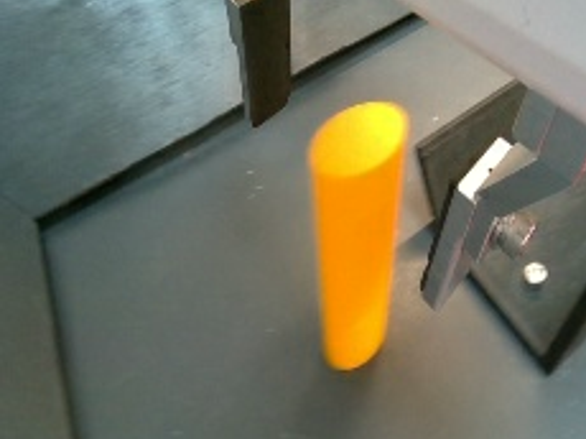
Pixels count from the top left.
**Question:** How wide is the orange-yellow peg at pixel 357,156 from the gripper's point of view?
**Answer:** My estimate is 2.9 cm.

